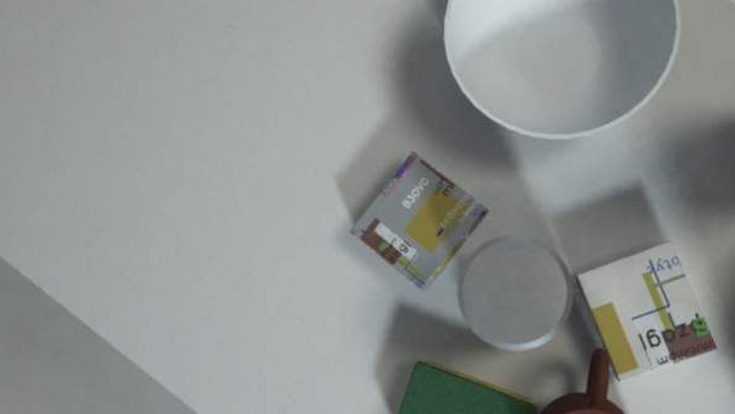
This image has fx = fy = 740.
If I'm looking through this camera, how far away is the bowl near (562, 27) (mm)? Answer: 590 mm or so.
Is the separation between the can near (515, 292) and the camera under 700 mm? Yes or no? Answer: yes
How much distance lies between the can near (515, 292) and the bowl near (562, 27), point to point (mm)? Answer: ~242 mm
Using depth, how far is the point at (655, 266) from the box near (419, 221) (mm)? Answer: It comes to 178 mm.
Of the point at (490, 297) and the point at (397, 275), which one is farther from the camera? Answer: It would be the point at (397, 275).
